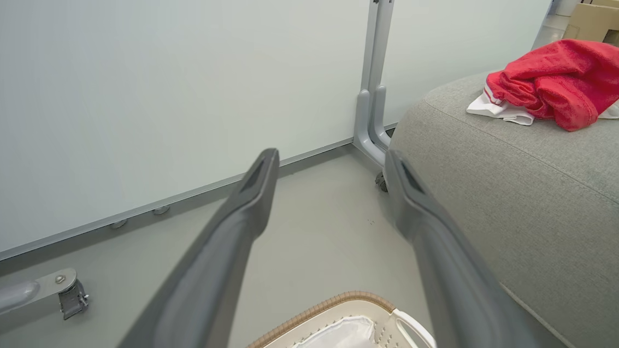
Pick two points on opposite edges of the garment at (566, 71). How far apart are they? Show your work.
True size ≈ 12.5 cm
Endpoints: (550, 118), (578, 40)
Size in the image = √((578 - 550)² + (118 - 40)²) = 83 px
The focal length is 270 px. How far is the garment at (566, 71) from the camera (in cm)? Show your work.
Depth = focal length × true size / size in the image = 270 × 12.5 / 83 = 40.7 cm
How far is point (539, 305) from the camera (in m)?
0.400
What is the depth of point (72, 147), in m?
0.506
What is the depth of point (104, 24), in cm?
43.6
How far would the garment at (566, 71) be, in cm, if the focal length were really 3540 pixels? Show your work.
Depth = focal length × true size / size in the image = 3540 × 12.5 / 83 = 533.1 cm
